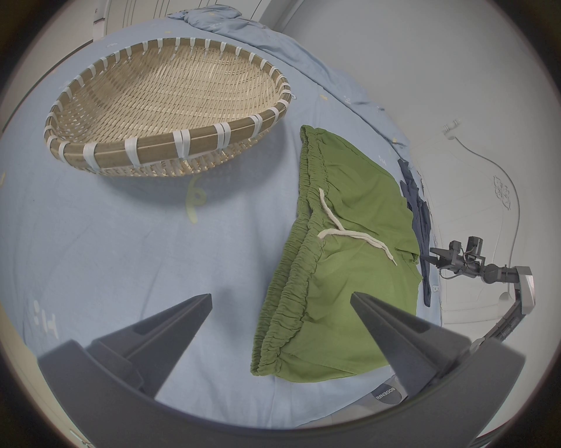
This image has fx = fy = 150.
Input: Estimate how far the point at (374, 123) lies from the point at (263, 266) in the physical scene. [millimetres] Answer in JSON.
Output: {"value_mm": 787}
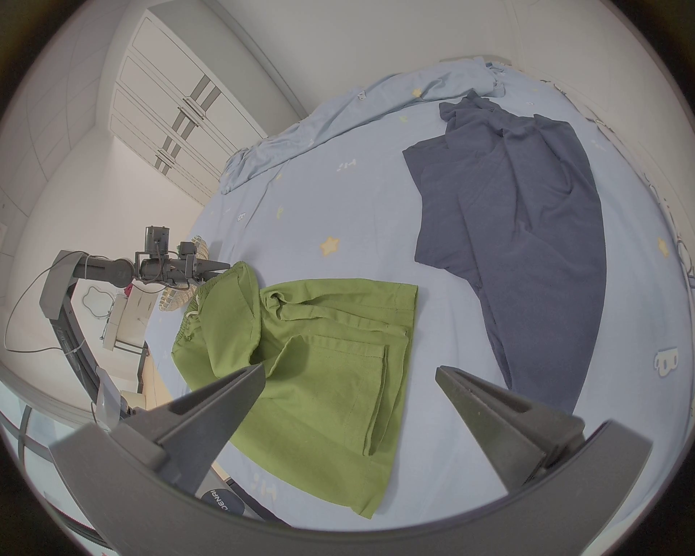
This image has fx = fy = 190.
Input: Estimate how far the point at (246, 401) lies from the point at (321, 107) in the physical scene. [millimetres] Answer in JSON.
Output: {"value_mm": 973}
